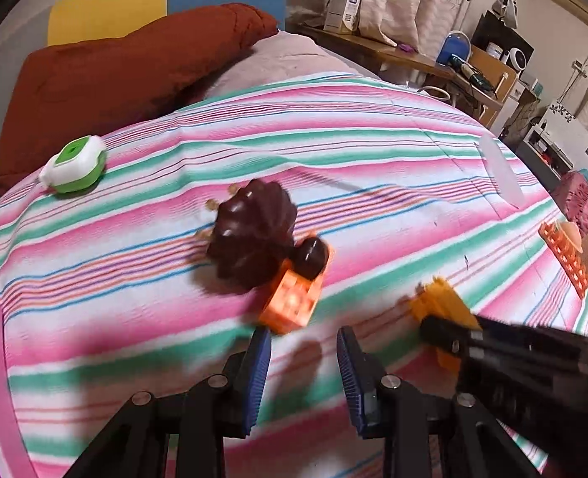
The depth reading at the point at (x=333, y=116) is 29.6 cm.
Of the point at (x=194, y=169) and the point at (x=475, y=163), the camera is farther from the point at (x=475, y=163).
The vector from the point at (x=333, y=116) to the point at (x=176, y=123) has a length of 18.9 cm.
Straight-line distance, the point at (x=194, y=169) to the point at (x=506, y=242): 32.7 cm.
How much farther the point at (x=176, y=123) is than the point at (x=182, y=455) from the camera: 21.1 cm.
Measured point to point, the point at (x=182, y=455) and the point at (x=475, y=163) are 43.8 cm apart.
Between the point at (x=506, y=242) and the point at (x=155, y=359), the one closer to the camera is the point at (x=155, y=359).
